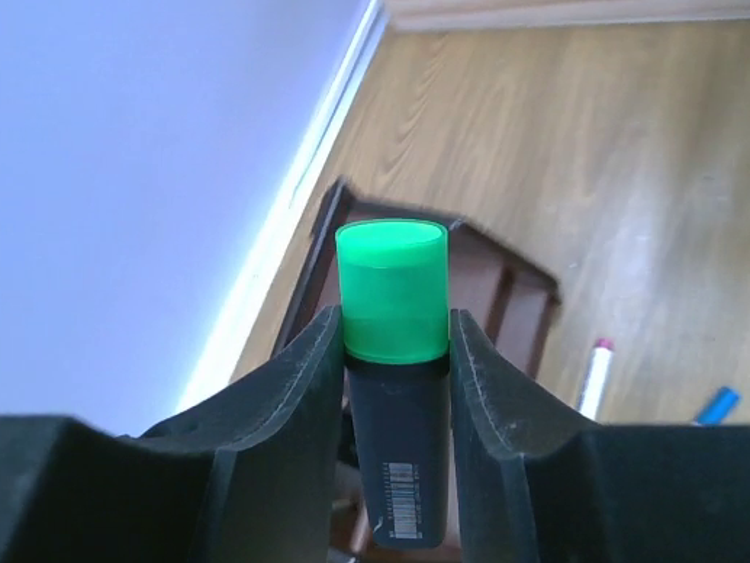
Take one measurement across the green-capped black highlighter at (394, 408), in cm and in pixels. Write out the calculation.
Physical span ≈ 8.8 cm
Opposite edges: (392, 220), (396, 547)
Span in pixels = sqrt((396 - 392)^2 + (547 - 220)^2) = 327 px
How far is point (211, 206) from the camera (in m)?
0.464
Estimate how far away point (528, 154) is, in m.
0.459
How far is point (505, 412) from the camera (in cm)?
8.1
